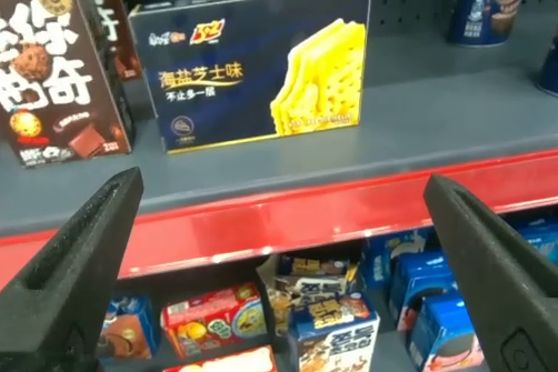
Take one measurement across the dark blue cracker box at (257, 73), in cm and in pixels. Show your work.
Actual size ~ 15.5 cm
Opposite edges: (144, 77), (362, 70)
Apparent size = sqrt((362 - 144)**2 + (77 - 70)**2) = 218 px
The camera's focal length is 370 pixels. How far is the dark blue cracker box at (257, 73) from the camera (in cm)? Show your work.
Distance = focal length * actual size / apparent size = 370 * 15.5 / 218 = 26.3 cm
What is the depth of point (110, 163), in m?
0.286
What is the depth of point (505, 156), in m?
0.262
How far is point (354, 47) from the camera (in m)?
0.254
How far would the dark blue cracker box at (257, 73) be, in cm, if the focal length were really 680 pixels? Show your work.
Distance = focal length * actual size / apparent size = 680 * 15.5 / 218 = 48.3 cm
